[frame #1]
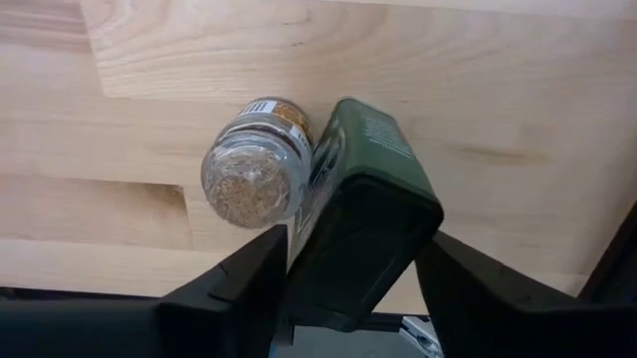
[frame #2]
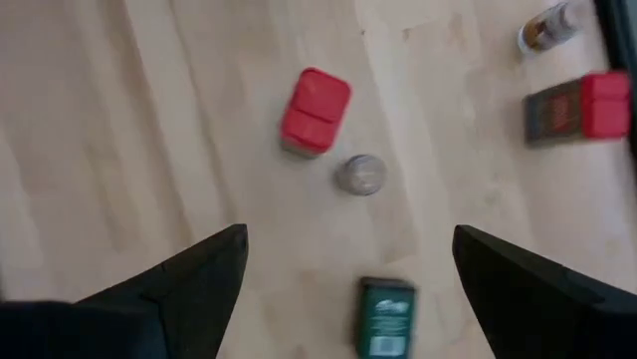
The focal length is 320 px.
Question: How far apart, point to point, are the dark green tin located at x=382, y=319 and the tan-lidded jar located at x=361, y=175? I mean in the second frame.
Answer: 151 millimetres

